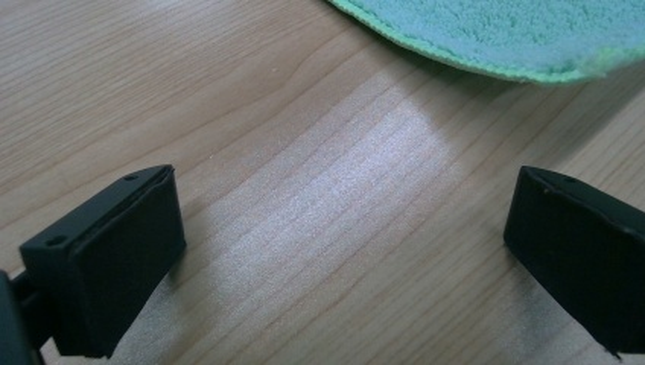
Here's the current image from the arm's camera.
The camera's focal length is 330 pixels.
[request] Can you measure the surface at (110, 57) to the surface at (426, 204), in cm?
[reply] My estimate is 12.4 cm.
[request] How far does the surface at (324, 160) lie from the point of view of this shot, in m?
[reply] 0.106 m, roughly.
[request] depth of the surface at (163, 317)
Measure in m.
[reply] Depth: 0.088 m.
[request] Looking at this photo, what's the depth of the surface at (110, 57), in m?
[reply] I'd say 0.121 m.
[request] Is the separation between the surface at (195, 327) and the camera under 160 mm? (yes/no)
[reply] yes
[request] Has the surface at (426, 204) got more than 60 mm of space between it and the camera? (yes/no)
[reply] yes
